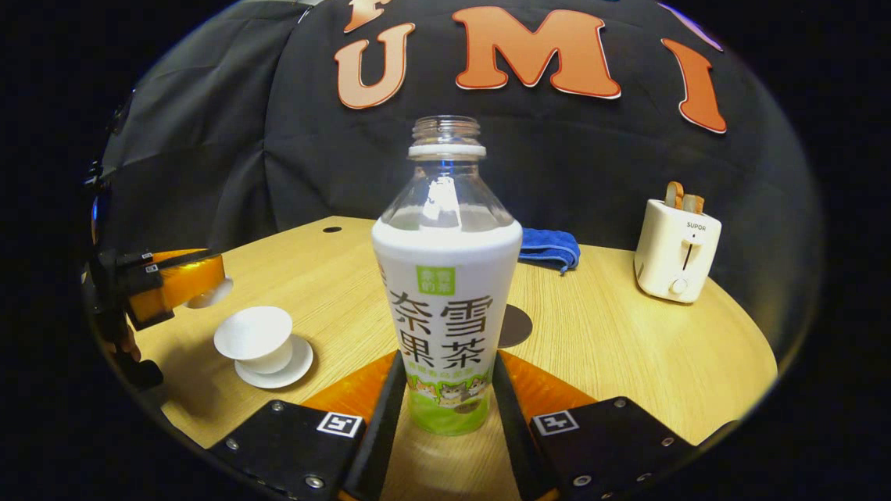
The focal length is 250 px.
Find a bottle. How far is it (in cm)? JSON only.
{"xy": [448, 234], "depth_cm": 7.6}
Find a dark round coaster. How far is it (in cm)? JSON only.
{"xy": [517, 324], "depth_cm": 28.5}
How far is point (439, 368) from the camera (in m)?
0.098
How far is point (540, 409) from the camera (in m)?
0.076
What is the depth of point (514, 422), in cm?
7.3
